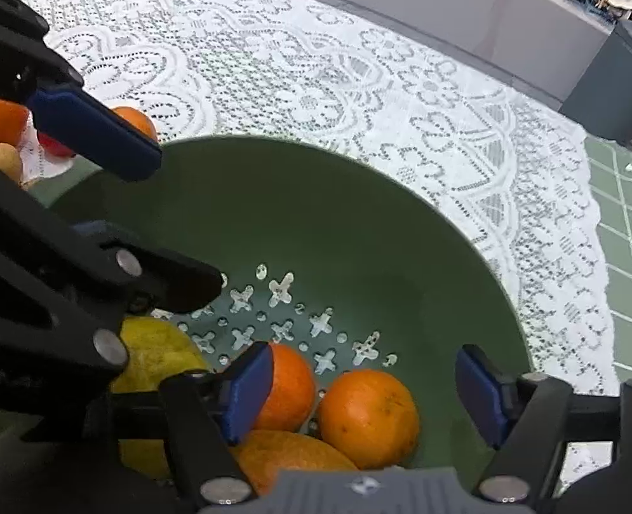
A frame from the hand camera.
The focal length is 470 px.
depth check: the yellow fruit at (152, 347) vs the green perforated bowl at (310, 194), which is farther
green perforated bowl
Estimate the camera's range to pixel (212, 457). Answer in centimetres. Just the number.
6.6
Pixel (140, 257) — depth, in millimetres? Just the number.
109
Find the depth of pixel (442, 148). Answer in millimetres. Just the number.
371
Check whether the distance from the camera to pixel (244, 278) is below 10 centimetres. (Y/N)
N
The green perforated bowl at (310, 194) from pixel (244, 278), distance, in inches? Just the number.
2.4
